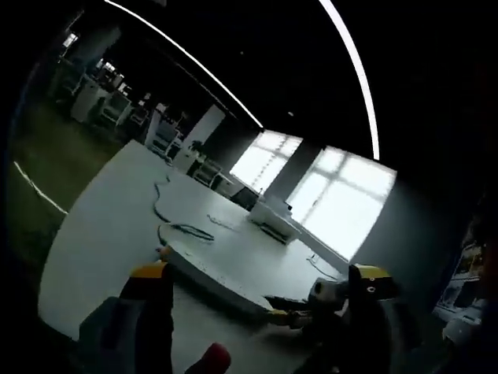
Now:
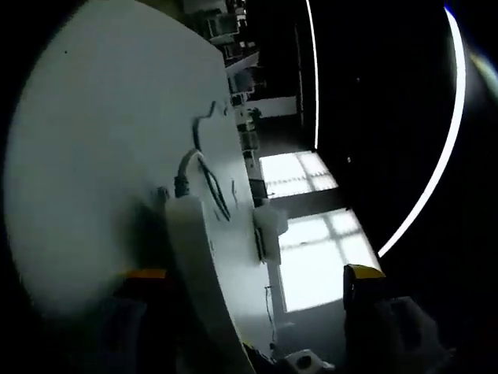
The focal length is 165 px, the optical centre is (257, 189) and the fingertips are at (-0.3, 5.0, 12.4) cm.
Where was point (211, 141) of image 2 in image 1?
[172, 206]
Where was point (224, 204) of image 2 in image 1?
[208, 232]
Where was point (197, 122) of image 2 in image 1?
[154, 205]
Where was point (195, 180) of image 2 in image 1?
[173, 236]
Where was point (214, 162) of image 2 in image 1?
[183, 217]
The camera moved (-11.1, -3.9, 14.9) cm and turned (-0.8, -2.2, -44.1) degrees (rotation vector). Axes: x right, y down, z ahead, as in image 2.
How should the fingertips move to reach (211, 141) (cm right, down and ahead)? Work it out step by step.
In image 1: (172, 206)
Lens distortion: too large to triangulate
Estimated depth: about 32.6 cm
Right of the camera: about -9.8 cm
Down from the camera: about -10.0 cm
From the fingertips = (right, down, depth) - fingertips = (-9.8, -10.0, 32.6) - (-0.3, 5.0, 12.4) = (-9.5, -15.0, 20.2) cm
If I closed now, would that point be between the fingertips? no
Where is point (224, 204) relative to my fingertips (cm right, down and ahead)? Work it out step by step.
In image 1: (208, 232)
Lens distortion: too large to triangulate
Estimated depth: about 33.9 cm
Right of the camera: about -7.0 cm
Down from the camera: about 3.1 cm
From the fingertips = (right, down, depth) - fingertips = (-7.0, 3.1, 33.9) - (-0.3, 5.0, 12.4) = (-6.7, -1.9, 21.5) cm
If I closed now, would that point be between the fingertips? no
